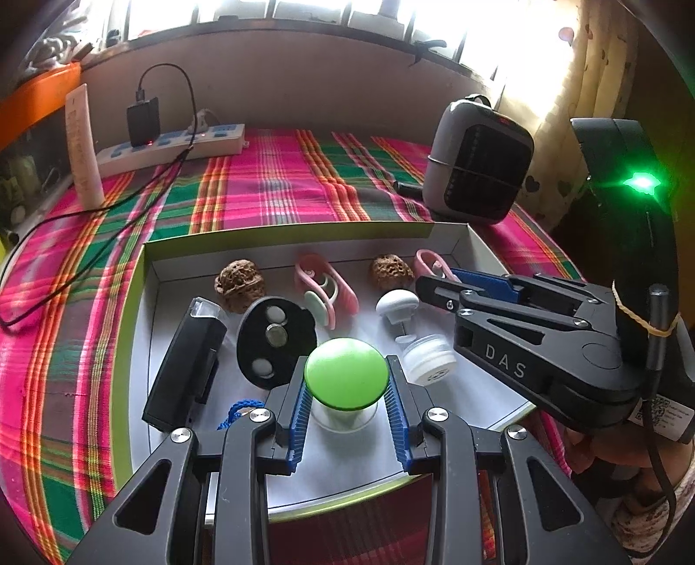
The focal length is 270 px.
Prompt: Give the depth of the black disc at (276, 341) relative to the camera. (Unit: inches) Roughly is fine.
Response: 5 inches

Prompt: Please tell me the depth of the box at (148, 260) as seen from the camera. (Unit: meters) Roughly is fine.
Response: 0.13 meters

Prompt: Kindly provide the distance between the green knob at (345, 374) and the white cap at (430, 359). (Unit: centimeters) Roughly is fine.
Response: 5 centimeters

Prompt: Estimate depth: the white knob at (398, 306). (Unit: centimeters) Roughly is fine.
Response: 15 centimeters

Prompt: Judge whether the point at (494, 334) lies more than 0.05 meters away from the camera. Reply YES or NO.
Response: YES

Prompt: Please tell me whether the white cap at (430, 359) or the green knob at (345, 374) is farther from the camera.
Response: the white cap

